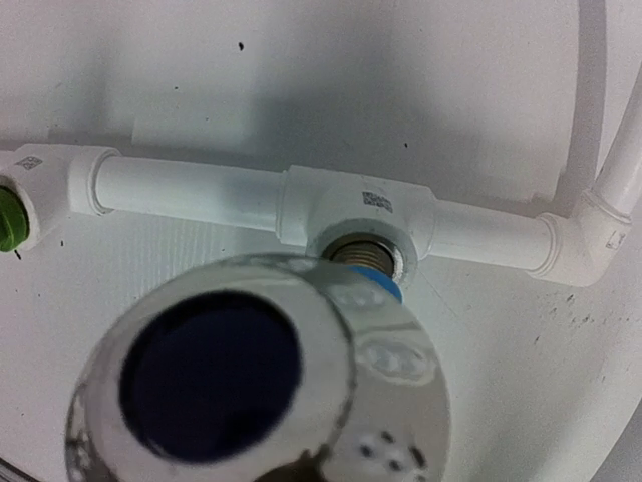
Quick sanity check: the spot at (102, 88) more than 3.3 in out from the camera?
Yes.

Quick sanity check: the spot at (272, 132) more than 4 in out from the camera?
Yes.

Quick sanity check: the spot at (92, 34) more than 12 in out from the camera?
No.

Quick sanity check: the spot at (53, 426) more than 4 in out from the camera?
Yes.

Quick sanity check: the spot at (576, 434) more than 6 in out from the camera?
Yes.

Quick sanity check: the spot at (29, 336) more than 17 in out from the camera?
No.

